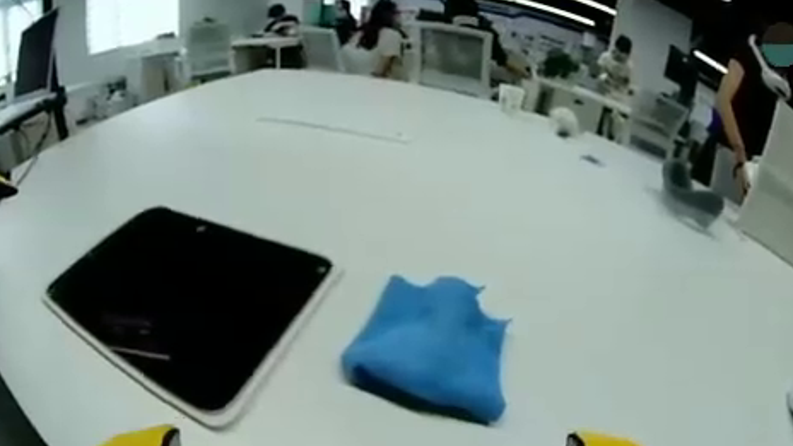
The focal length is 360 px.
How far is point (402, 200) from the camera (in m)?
0.395
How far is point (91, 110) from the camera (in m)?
3.453
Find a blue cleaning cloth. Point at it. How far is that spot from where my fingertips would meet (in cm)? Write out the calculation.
Where the fingertips would meet: pixel (388, 420), depth ~ 12.8 cm
Blue cleaning cloth: pixel (428, 347), depth ~ 21.1 cm
Forward = object depth - fingertip depth = 21.1 - 12.8 = 8.3 cm
Right of the fingertips ~ 3.0 cm
Down from the fingertips ~ -1.1 cm
Total distance = sqrt(forward**2 + right**2 + down**2) = sqrt(8.3**2 + 3.0**2 + (-1.1)**2) = 8.9 cm
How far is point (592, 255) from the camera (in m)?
0.346
